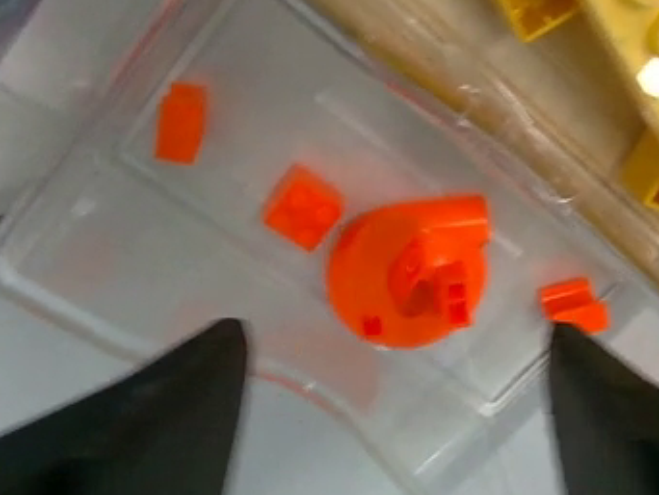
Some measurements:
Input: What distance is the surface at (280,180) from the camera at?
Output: 21.1 cm
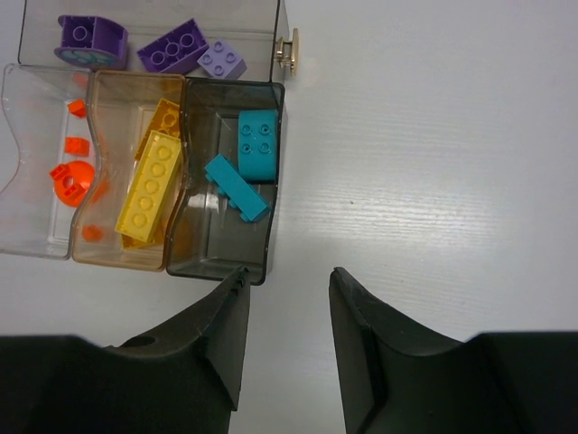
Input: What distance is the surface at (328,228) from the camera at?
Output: 33.2 cm
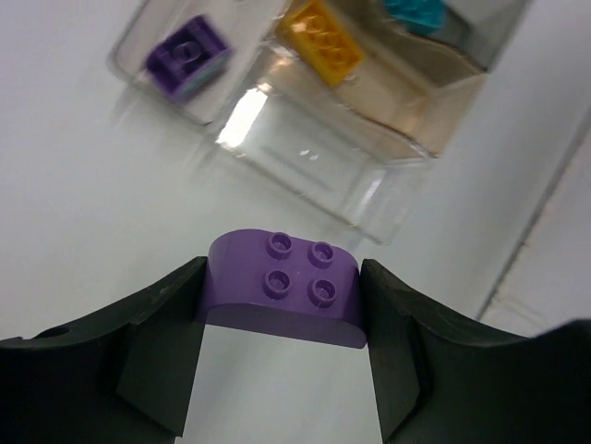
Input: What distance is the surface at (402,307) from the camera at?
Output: 9.2 cm
